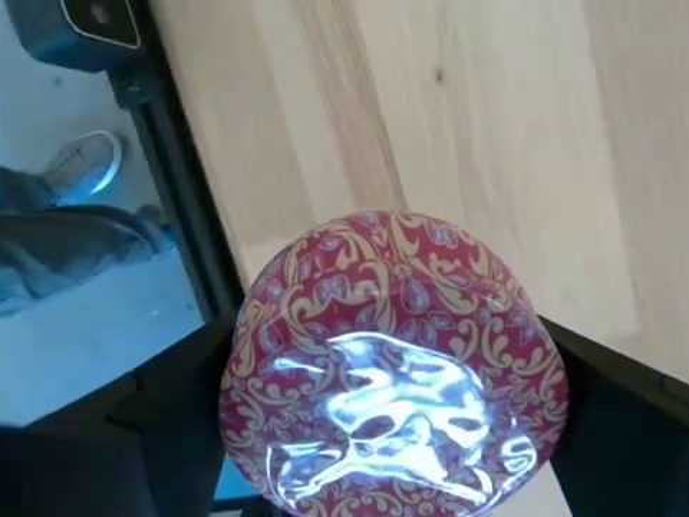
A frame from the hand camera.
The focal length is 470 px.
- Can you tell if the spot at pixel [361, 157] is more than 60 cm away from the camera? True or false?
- False.
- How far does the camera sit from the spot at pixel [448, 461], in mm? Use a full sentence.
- Looking through the camera, the spot at pixel [448, 461] is about 89 mm away.
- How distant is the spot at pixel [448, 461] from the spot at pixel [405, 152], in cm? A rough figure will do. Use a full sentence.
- As the crow flies, the spot at pixel [405, 152] to the spot at pixel [448, 461] is 16 cm.
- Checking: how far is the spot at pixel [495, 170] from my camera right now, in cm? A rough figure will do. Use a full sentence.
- The camera sees the spot at pixel [495, 170] at a depth of 22 cm.
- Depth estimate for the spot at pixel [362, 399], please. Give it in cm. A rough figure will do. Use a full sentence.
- In this image, the depth of the spot at pixel [362, 399] is roughly 8 cm.
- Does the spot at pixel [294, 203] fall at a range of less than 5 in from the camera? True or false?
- False.
